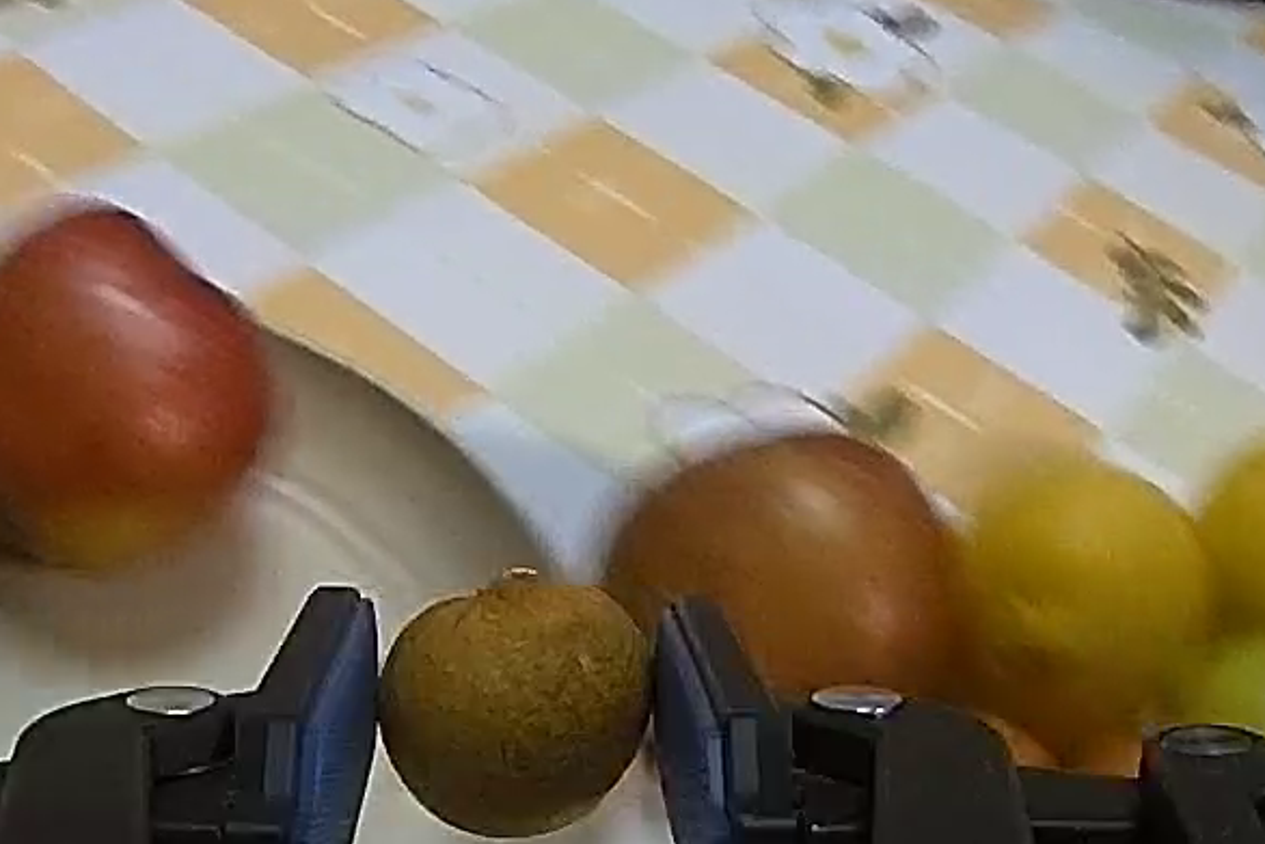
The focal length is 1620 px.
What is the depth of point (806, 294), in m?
0.40
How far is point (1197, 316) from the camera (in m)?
0.43
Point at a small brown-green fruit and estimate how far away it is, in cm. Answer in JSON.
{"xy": [519, 713], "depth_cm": 14.8}
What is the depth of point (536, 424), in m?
0.35
